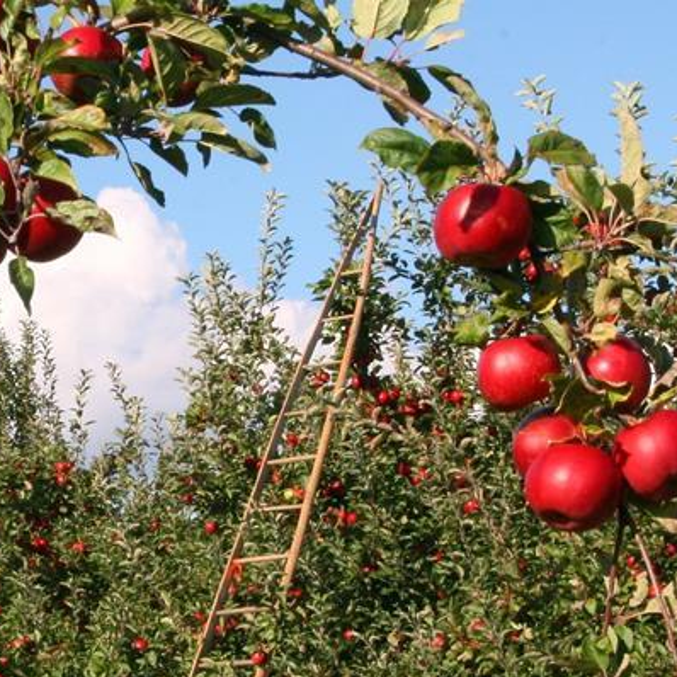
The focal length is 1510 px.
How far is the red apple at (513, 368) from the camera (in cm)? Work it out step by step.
Opposite edges: (476, 371), (560, 371)
Physical size ≈ 8.1 cm
Apparent size = 560 - 476 = 84 px
Depth = focal length × physical size / apparent size = 1510 × 8.1 / 84 = 145.6 cm
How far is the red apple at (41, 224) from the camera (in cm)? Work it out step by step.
Opposite edges: (45, 178), (45, 262)
Physical size ≈ 7.4 cm
Apparent size = 262 - 178 = 84 px
Depth = focal length × physical size / apparent size = 1510 × 7.4 / 84 = 133.0 cm
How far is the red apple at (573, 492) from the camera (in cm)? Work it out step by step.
Opposite edges: (523, 484), (623, 484)
Physical size ≈ 8.9 cm
Apparent size = 623 - 523 = 100 px
Depth = focal length × physical size / apparent size = 1510 × 8.9 / 100 = 134.4 cm
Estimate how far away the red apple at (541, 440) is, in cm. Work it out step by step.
Opposite edges: (514, 467), (577, 423)
Physical size ≈ 7.3 cm
Apparent size = √((577 - 514)² + (467 - 423)²) = 77 px
Depth = focal length × physical size / apparent size = 1510 × 7.3 / 77 = 143.2 cm
